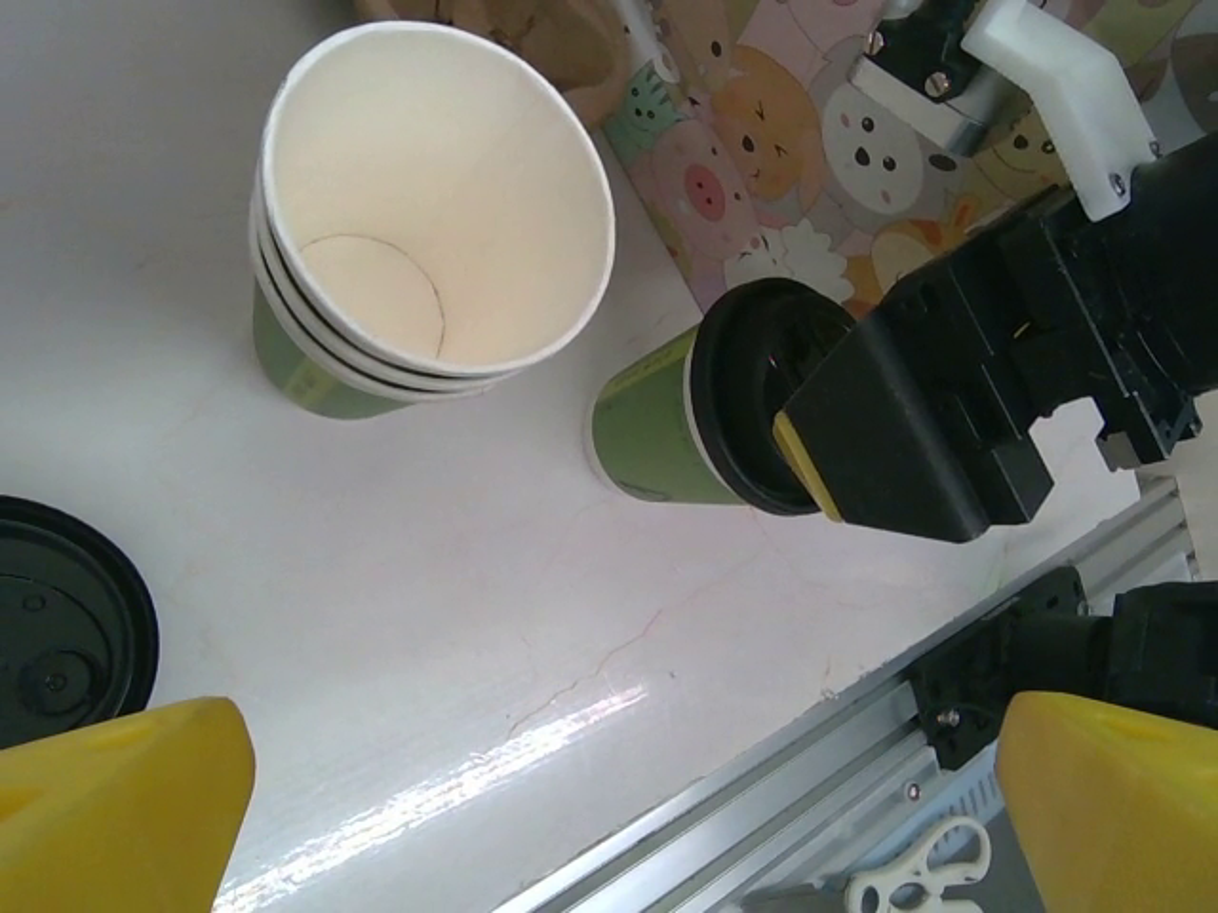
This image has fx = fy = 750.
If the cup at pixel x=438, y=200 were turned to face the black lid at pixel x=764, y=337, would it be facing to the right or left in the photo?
right

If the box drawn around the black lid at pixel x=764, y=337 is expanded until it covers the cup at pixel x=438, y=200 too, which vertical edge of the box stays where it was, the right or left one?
right

